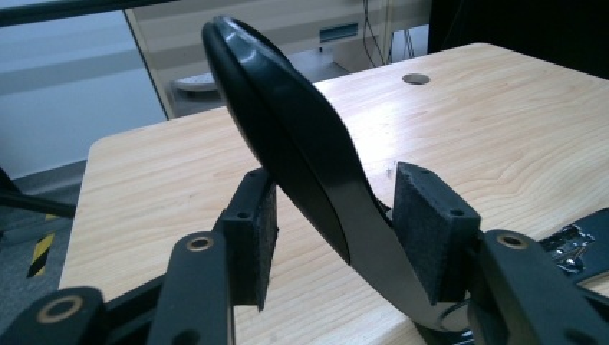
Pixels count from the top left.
distance camera the spot at pixel (447, 255)
70 mm.
Could you estimate how far the spot at pixel (55, 127) is from the camera?
1224 mm.
How far is the spot at pixel (79, 17) from where the picture was taken?
1073 mm.
How far is it from the spot at pixel (79, 17) over to the spot at pixel (55, 127)?
440 mm.
